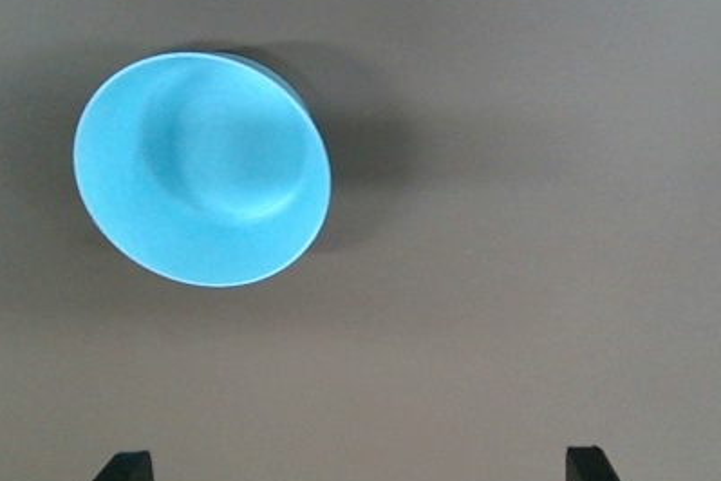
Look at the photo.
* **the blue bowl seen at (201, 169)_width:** 0.119 m
